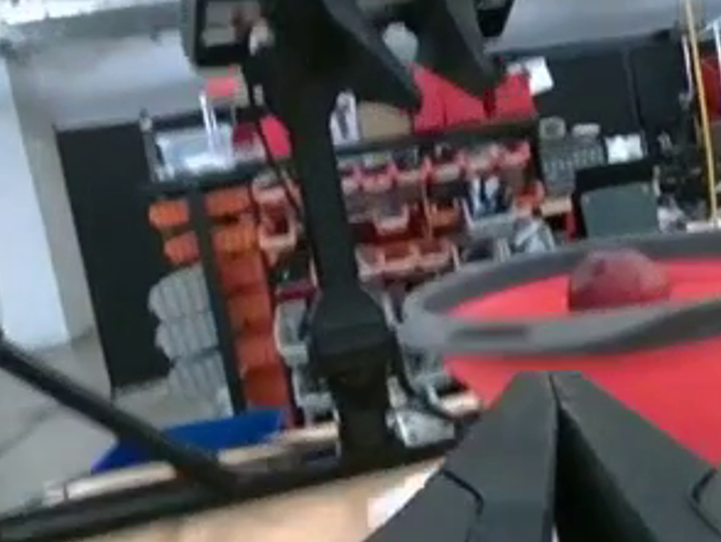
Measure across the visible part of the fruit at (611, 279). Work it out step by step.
Real span ~ 4.5 cm
Edges: (569, 283), (665, 274)
Span in the image = sqrt((665 - 569)**2 + (283 - 274)**2) = 96 px
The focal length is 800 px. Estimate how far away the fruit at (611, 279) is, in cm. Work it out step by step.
Distance = focal length * real span / span in the image = 800 * 4.5 / 96 = 37.5 cm
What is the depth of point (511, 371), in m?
0.281
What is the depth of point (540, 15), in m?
5.310
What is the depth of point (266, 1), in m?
0.368
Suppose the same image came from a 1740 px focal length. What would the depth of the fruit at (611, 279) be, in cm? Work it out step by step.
Distance = focal length * real span / span in the image = 1740 * 4.5 / 96 = 81.6 cm
